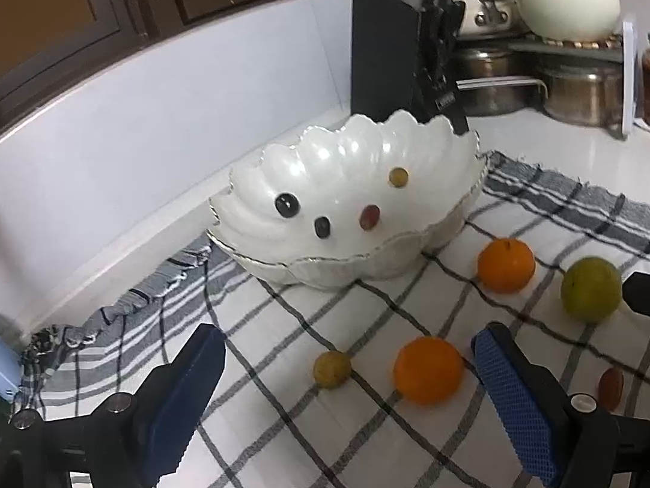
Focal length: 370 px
How far should the jaws open to grab the small yellow fruit @ [333, 369]? Reply in plain English. -> The span of the small yellow fruit @ [333, 369] from edge to edge is 2.8cm.
Please identify which of the checked cloth @ [366, 482] and the small yellow fruit @ [333, 369] is nearest the camera. Reply in plain English. -> When the checked cloth @ [366, 482] and the small yellow fruit @ [333, 369] are compared by distance to the camera, the closer is the checked cloth.
How far would I have to move to get from the white scalloped bowl @ [432, 205] to the small yellow fruit @ [333, 369] in a straight line? Reply in plain English. -> The estimated distance from the small yellow fruit @ [333, 369] to the white scalloped bowl @ [432, 205] is 20.5cm.
Can you tell me whether the green fruit @ [591, 288] or the black knife block @ [402, 55] is closer to the camera? Reply in plain English. -> Between the green fruit @ [591, 288] and the black knife block @ [402, 55], the one that comes first in depth is the green fruit.
